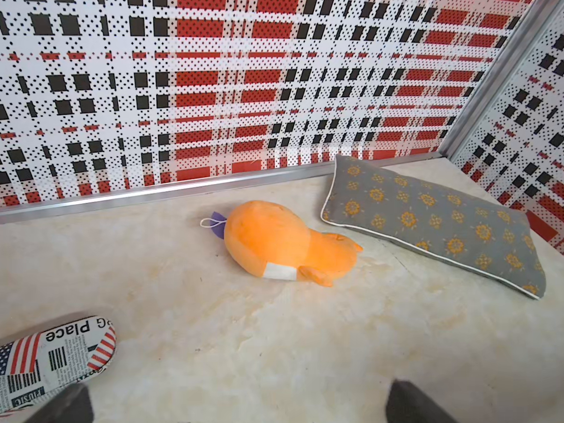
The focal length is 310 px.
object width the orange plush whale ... 0.084 meters
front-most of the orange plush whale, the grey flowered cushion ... the orange plush whale
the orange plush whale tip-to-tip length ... 0.182 meters
